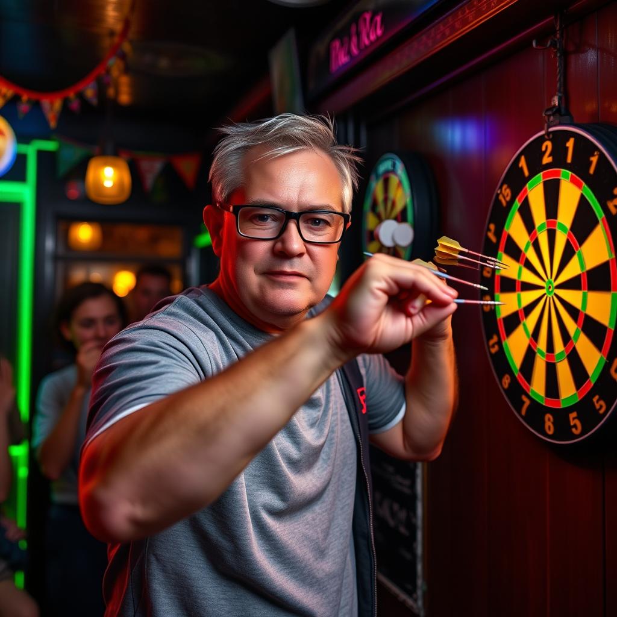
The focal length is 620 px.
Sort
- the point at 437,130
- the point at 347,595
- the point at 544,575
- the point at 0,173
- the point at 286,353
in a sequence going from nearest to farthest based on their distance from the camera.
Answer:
the point at 286,353 → the point at 347,595 → the point at 544,575 → the point at 437,130 → the point at 0,173

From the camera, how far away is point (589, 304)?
160cm

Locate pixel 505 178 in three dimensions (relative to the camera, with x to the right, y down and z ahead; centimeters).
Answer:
(62, -41, 196)

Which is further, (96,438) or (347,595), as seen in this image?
(347,595)

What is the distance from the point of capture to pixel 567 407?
5.46 ft

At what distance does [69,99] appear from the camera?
465 cm

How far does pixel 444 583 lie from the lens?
2461 millimetres

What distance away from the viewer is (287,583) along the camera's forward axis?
4.46ft

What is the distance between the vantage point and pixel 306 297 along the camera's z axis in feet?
4.66

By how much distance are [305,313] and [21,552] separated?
239 cm

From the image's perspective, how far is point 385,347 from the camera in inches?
41.6

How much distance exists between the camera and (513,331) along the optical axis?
6.31 ft

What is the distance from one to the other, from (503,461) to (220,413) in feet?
4.86

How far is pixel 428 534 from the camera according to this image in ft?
8.47

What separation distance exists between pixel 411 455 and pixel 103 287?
2323mm

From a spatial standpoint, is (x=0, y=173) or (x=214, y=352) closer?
(x=214, y=352)

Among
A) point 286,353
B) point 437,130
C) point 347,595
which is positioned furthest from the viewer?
point 437,130

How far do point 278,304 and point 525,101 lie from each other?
1182mm

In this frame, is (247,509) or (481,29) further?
(481,29)

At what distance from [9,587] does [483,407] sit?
2.40 metres

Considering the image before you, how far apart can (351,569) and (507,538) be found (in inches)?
28.6

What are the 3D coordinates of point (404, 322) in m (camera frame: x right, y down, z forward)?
(0.16, 0.02, 1.07)

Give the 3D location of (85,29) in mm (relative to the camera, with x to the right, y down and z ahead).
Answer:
(-1236, -1542, 3443)
